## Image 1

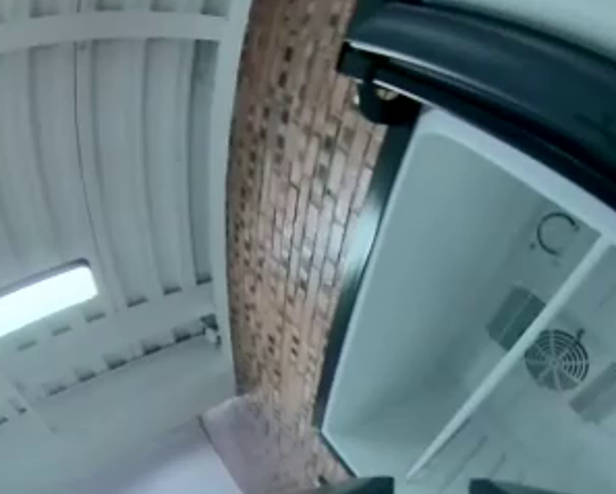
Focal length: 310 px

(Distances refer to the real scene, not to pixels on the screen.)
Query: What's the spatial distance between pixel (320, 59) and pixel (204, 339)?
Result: 6.9 ft
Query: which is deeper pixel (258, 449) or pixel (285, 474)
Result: Pixel (258, 449)
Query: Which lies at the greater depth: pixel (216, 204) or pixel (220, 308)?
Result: Pixel (220, 308)
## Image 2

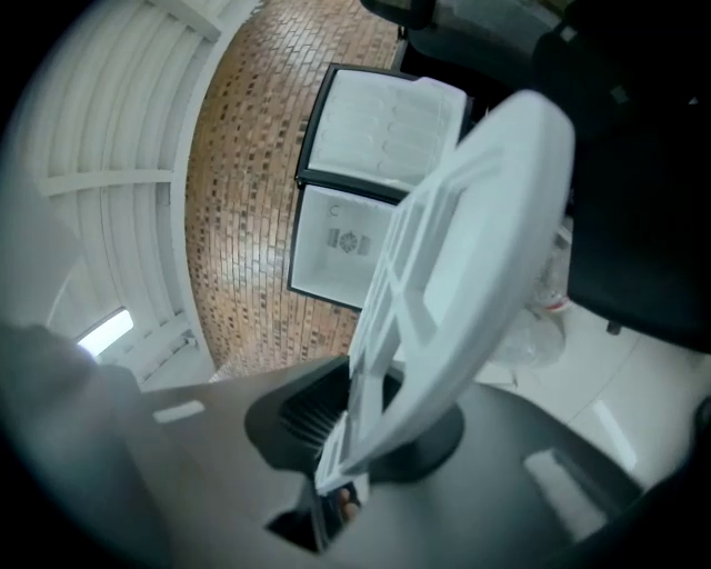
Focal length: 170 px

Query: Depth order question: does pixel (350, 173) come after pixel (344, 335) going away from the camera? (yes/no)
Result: No
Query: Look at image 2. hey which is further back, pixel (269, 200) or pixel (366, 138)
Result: Pixel (269, 200)
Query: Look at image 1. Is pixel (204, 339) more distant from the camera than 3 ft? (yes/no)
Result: Yes
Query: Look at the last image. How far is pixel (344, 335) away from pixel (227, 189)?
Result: 4.1 ft
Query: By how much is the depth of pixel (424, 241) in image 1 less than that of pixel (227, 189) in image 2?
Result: 2.0 ft
